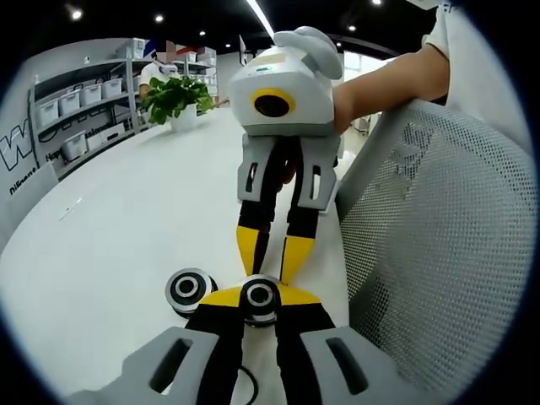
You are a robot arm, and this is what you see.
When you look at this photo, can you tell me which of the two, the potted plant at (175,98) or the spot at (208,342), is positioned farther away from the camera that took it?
the potted plant at (175,98)

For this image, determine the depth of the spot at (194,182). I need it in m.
Its depth is about 0.304 m.

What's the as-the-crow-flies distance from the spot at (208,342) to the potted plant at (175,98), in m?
I get 0.854 m.

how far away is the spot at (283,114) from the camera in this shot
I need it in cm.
About 10.8 cm.

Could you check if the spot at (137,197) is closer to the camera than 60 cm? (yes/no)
yes

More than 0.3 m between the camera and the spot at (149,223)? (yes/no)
no

